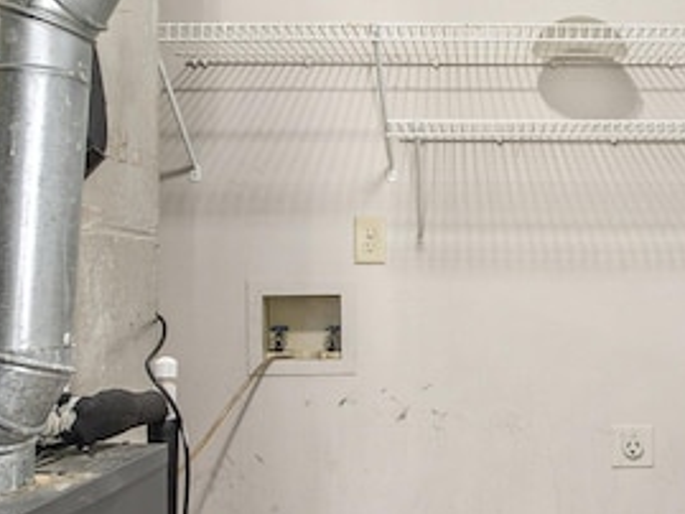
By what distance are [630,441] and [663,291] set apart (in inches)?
16.7

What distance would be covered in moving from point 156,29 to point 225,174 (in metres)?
0.43

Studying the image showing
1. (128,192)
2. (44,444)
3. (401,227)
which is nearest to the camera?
(44,444)

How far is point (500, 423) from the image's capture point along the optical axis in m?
2.12

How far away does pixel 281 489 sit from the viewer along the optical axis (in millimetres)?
2220

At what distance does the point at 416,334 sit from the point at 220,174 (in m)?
0.70

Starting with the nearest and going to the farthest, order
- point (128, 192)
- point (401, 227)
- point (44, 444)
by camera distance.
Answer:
point (44, 444) < point (128, 192) < point (401, 227)

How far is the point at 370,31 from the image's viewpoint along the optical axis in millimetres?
2053

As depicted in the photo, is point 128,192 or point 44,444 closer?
point 44,444

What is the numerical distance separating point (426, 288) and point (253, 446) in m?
0.64

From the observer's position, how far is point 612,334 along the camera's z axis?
6.76 feet

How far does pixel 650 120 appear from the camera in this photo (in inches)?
79.8

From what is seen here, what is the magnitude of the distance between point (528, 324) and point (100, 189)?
110 cm

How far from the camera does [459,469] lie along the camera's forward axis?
2.13 m

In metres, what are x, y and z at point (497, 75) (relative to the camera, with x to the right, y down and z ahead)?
(0.43, -0.50, 2.13)

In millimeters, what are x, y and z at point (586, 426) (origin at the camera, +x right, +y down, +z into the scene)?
(671, 468, 2070)

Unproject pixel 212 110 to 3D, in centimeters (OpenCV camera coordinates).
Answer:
(-34, -40, 230)

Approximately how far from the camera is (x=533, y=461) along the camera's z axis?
209 centimetres

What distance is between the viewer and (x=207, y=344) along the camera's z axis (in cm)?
227

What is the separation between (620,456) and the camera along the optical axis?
2.04 meters

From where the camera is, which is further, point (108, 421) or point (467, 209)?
point (467, 209)

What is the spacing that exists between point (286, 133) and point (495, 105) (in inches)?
22.8

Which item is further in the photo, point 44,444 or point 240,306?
point 240,306
